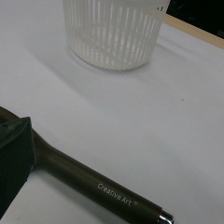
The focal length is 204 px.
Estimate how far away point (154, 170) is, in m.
0.172
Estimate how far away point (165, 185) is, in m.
0.164
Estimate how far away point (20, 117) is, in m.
0.196
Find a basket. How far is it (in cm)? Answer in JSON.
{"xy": [115, 32], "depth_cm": 21.8}
